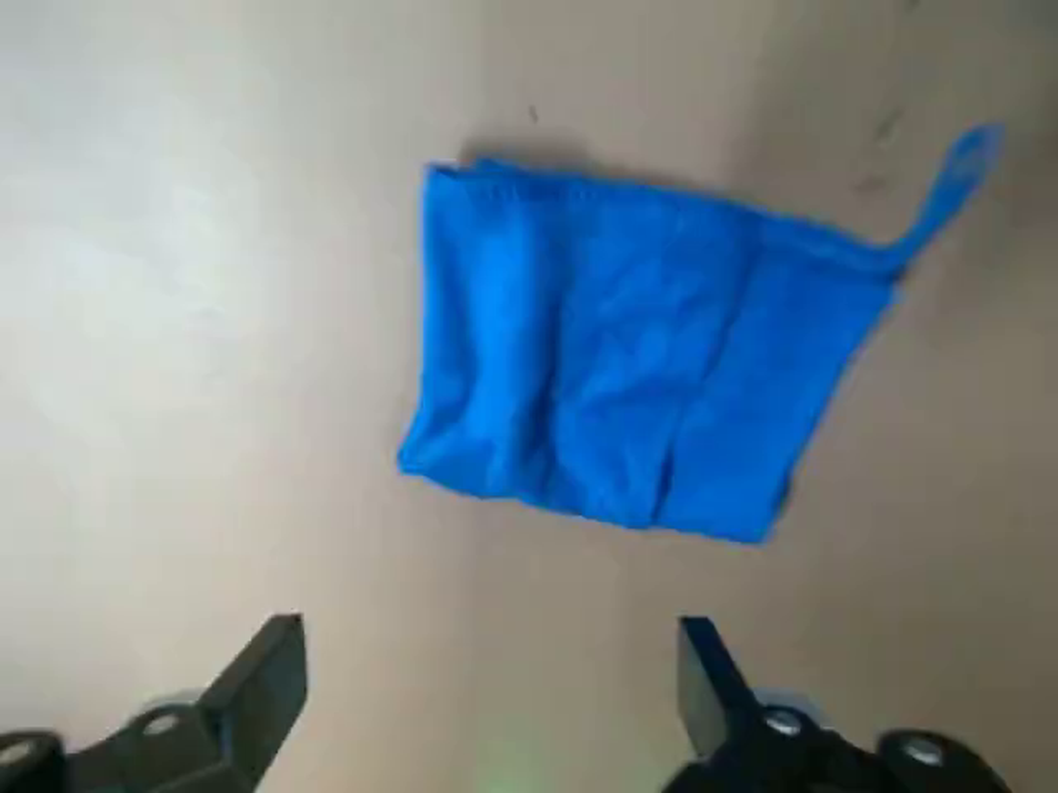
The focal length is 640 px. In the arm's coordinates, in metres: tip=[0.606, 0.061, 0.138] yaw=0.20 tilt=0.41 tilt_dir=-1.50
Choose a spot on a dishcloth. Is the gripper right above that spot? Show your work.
Dishcloth: at (637, 347)
Going straight down, the gripper lands at: (527, 377)
Offset right in the picture ≈ 0.045 m
Offset up in the picture ≈ 0.013 m
Picture right, in the arm's axes = (cos(yaw), sin(yaw)) = (cos(0.20), sin(0.20)) = (0.980, 0.199)
Picture up, in the arm's axes = (-sin(yaw), cos(yaw)) = (-0.199, 0.980)
Move = offset right × picture right + offset up × picture up = 0.045 × (0.980, 0.199) + 0.013 × (-0.199, 0.980) = (0.042, 0.022) m
Goal = tip + move = (0.606, 0.061) + (0.042, 0.022) = (0.648, 0.083) m
Length of the move = √(0.042² + 0.022²) = 0.047 m
Lined up (within 0.02 m)? 0.047 ≥ 0.02, so no
